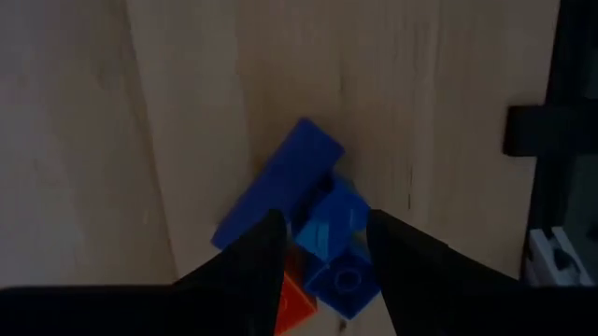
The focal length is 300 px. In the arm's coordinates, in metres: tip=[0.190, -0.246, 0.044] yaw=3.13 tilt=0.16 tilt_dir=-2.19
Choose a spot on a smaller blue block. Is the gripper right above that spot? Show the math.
Smaller blue block: at (341, 281)
Spot straight below the gripper: (321, 206)
Gap right in the image ≈ 0.012 m
Gap up in the image ≈ -0.042 m
Image right, in the arm's axes = (cos(yaw), sin(yaw)) = (cos(3.13), sin(3.13)) = (-1.000, 0.012)
Image up, in the arm's axes = (-sin(yaw), cos(yaw)) = (-0.012, -1.000)
Move = gap right × image right + gap up × image up = 0.012 × (-1.000, 0.012) + (-0.042) × (-0.012, -1.000) = (-0.011, 0.042) m
Target = tip + move = (0.190, -0.246) + (-0.011, 0.042) = (0.179, -0.204) m
Length of the move = √((-0.011)² + 0.042²) = 0.043 m
Lined up (within 0.02 m)? 0.043 ≥ 0.02, so no
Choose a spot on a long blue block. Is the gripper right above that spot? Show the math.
Long blue block: at (277, 183)
Spot straight below the gripper: (321, 206)
Gap right in the image ≈ -0.017 m
Gap up in the image ≈ 0.007 m
Image right, in the arm's axes = (cos(yaw), sin(yaw)) = (cos(3.13), sin(3.13)) = (-1.000, 0.012)
Image up, in the arm's axes = (-sin(yaw), cos(yaw)) = (-0.012, -1.000)
Move = gap right × image right + gap up × image up = -0.017 × (-1.000, 0.012) + 0.007 × (-0.012, -1.000) = (0.017, -0.007) m
Target = tip + move = (0.190, -0.246) + (0.017, -0.007) = (0.207, -0.253) m
Length of the move = √(0.017² + (-0.007)²) = 0.018 m
Lined up (within 0.02 m)? 0.018 < 0.02, so yes
